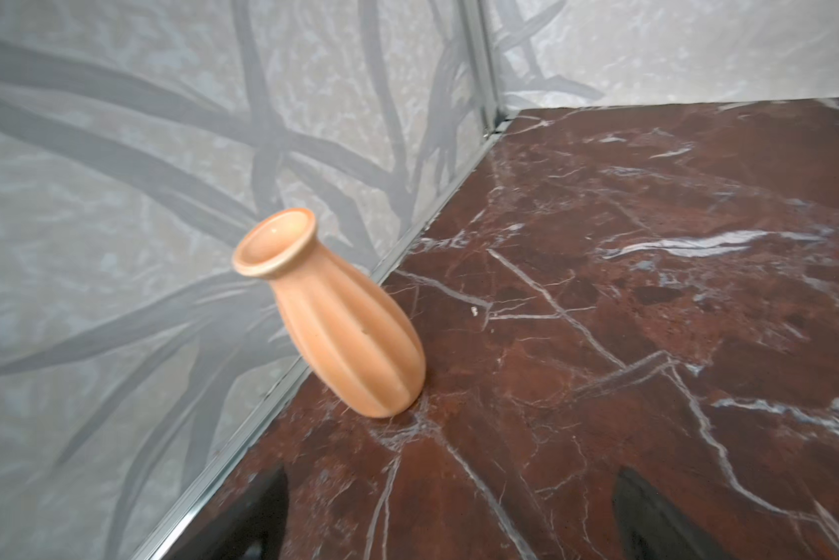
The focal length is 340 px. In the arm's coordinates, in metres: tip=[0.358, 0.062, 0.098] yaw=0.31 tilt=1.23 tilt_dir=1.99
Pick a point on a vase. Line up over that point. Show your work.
Vase: pixel (346, 327)
Spot straight below the gripper: (501, 551)
Error right in the picture ≈ -0.052 m
Error up in the picture ≈ 0.073 m
Picture right, in the arm's axes = (cos(yaw), sin(yaw)) = (cos(0.31), sin(0.31)) = (0.952, 0.305)
Picture up, in the arm's axes = (-sin(yaw), cos(yaw)) = (-0.305, 0.952)
Move = error right × picture right + error up × picture up = -0.052 × (0.952, 0.305) + 0.073 × (-0.305, 0.952) = (-0.072, 0.054) m
Goal = tip + move = (0.358, 0.062) + (-0.072, 0.054) = (0.286, 0.116) m
Distance to move = √((-0.072)² + 0.054²) = 0.090 m
Lined up before moving (within 0.02 m)? 0.090 ≥ 0.02, so no
